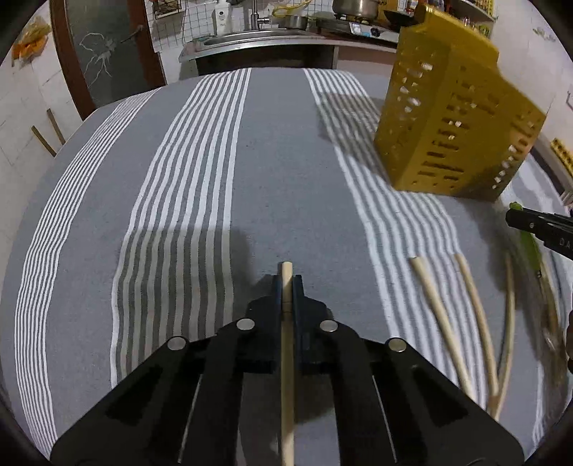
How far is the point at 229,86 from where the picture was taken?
0.916ft

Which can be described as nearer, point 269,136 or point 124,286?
point 124,286

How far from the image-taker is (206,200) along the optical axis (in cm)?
15.9

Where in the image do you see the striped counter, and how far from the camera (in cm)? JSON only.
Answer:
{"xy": [178, 179], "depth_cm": 17.2}

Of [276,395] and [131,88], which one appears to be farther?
[131,88]

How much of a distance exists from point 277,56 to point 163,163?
84.7 centimetres

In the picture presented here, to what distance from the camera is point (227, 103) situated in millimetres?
246

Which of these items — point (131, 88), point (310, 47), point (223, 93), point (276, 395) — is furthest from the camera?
point (131, 88)

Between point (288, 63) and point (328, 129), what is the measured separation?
0.819 m

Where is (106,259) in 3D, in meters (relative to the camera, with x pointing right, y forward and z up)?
(-0.139, 0.129, -0.024)

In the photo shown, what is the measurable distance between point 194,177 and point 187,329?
0.122 meters

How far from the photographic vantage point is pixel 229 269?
0.429ft

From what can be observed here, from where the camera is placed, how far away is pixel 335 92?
0.884 feet

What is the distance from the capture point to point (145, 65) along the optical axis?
829 millimetres

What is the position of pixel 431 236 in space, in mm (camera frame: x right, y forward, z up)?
(112, 145, -6)

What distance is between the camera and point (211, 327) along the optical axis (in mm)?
111

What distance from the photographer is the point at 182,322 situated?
0.111 meters

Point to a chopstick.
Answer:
[286, 344]

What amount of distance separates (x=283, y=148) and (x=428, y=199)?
14.0cm
